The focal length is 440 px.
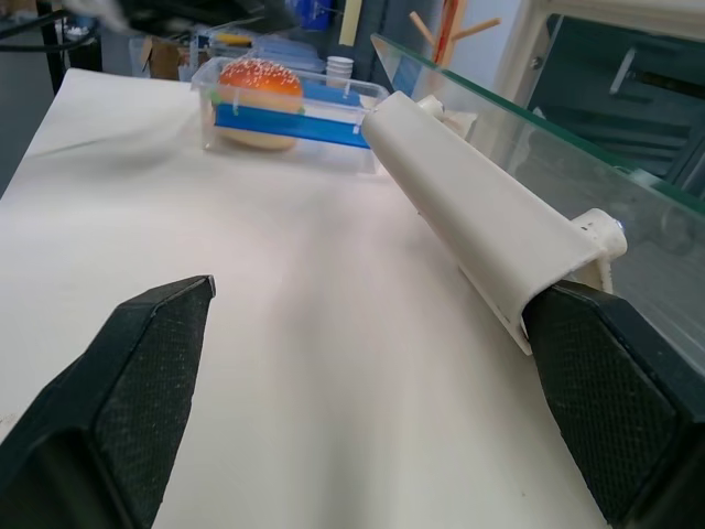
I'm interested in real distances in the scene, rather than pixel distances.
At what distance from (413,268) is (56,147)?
0.325m

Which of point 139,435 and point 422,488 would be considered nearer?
point 139,435

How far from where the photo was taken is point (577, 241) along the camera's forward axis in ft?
0.300

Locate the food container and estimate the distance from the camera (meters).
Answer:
(289, 107), 0.409 meters

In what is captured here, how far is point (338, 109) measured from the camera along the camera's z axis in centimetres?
41.6

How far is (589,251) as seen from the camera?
0.089 metres

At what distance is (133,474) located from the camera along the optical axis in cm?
6.2

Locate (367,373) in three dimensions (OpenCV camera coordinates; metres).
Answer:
(0.011, 0.057, 0.226)

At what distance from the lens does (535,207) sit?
0.101m

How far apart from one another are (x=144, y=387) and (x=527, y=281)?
7.4cm

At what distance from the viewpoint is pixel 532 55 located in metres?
0.264

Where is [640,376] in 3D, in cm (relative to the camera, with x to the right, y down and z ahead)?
(4.2, 1.6, 6.1)

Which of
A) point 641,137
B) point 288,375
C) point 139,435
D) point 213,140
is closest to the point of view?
point 139,435

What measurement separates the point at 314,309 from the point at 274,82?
264mm

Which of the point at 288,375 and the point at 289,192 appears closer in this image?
the point at 288,375

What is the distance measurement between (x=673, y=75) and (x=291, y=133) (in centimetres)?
29.9

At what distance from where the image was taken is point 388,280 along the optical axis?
0.302m

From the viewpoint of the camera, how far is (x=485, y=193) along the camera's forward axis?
0.370 ft
